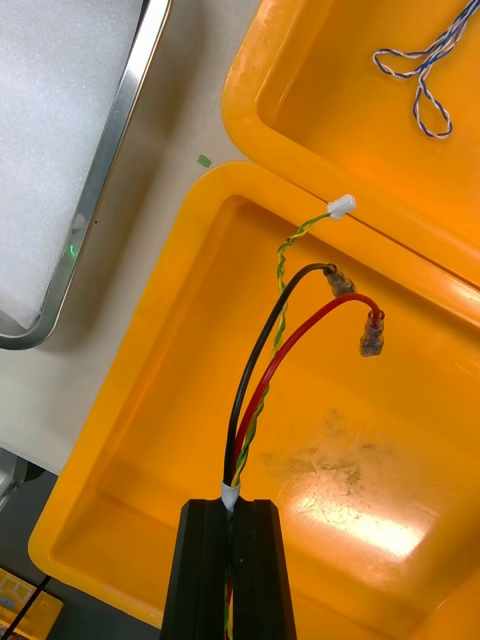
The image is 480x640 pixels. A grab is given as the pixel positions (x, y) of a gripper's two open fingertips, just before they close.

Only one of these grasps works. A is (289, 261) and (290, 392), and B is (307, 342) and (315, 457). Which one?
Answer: A

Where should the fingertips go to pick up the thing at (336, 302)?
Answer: [[226, 342], [414, 333]]

